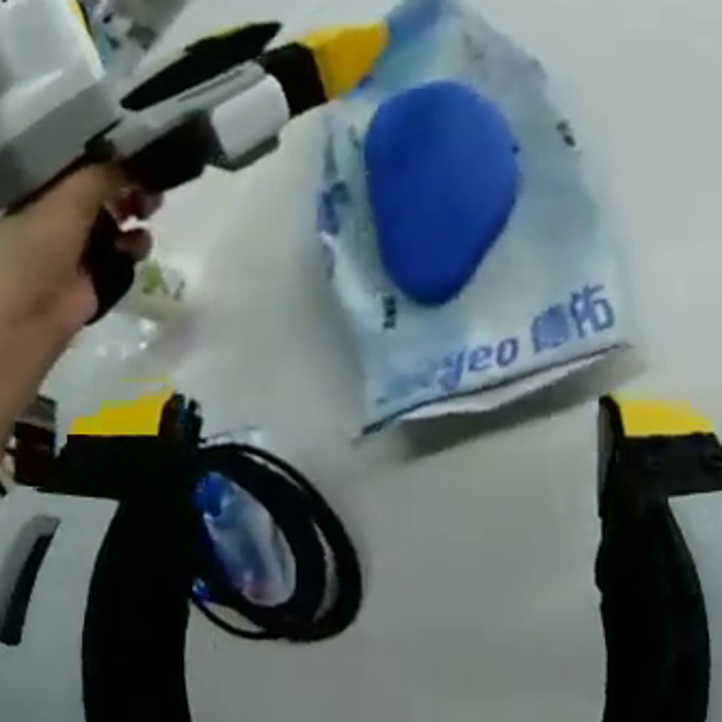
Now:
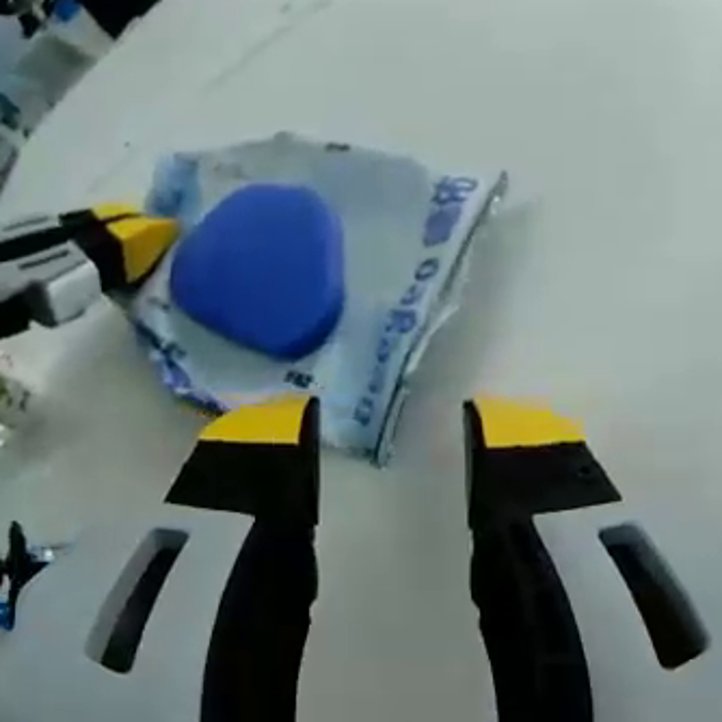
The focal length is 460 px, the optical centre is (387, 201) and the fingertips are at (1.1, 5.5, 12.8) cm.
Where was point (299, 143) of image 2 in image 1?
[470, 16]
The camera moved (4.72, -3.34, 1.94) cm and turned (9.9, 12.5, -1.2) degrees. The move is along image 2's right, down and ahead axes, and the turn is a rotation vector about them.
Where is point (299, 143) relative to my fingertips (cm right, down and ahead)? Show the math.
Same point in image 1: (470, 16)
Lens distortion: too large to triangulate
Estimated depth ≈ 20.5 cm
Right of the camera = (x - centre x) × depth / focal length = (299 - 387) × 20.5 / 460 = -3.9 cm
Down from the camera = (y - centre y) × depth / focal length = (143 - 201) × 20.5 / 460 = -2.6 cm
Offset = (right, down, depth) - fingertips = (-3.9, -2.6, 20.5) - (1.1, 5.5, 12.8) = (-5.0, -8.1, 7.7) cm
Is that point where the fingertips would close? no
